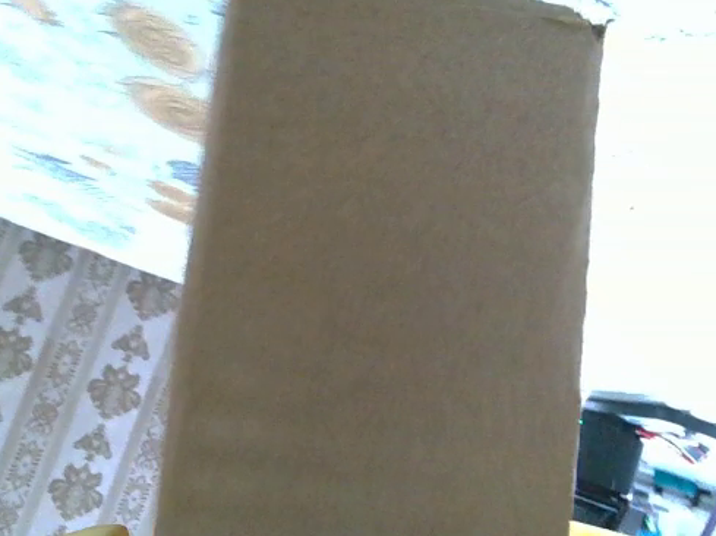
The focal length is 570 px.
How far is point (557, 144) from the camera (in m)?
0.07
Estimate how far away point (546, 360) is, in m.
0.07
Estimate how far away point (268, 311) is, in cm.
6.6
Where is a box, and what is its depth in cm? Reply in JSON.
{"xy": [390, 347], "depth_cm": 6.6}
